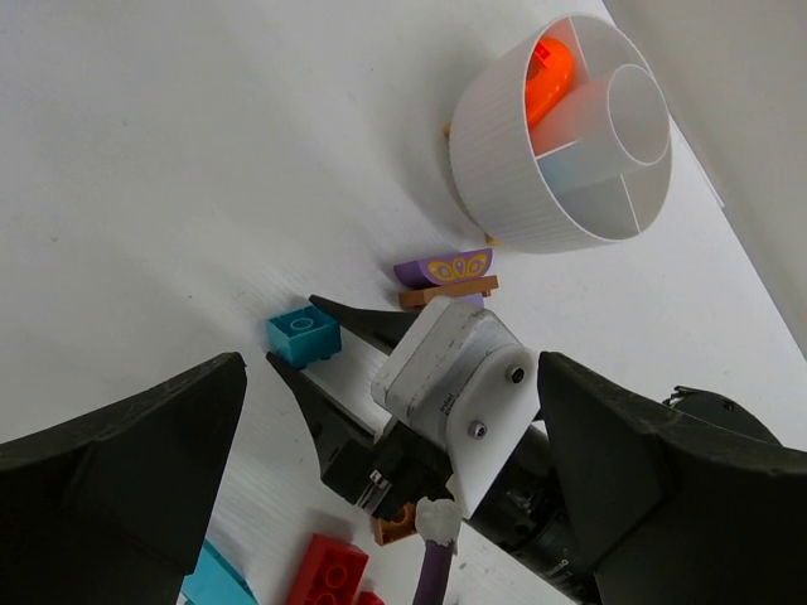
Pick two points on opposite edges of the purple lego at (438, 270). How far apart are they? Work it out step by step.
Real span: about 6.6 cm
Opposite edges: (397, 277), (491, 262)
Span in pixels = sqrt((491 - 397)^2 + (277 - 262)^2) = 95 px
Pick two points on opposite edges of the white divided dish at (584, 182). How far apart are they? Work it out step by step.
Real span: about 14.0 cm
Opposite edges: (450, 155), (667, 114)
Span in pixels = sqrt((667 - 450)^2 + (155 - 114)^2) = 221 px
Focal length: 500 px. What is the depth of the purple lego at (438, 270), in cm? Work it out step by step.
Distance = focal length * real span / span in pixels = 500 * 6.6 / 95 = 34.7 cm
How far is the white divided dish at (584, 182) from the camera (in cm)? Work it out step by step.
Distance = focal length * real span / span in pixels = 500 * 14.0 / 221 = 31.7 cm
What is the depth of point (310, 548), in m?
0.295
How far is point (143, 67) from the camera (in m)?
0.266
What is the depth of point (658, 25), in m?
0.494
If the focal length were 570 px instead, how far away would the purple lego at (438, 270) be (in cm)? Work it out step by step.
Distance = focal length * real span / span in pixels = 570 * 6.6 / 95 = 39.6 cm
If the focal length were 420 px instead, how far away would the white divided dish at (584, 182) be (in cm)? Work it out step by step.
Distance = focal length * real span / span in pixels = 420 * 14.0 / 221 = 26.6 cm
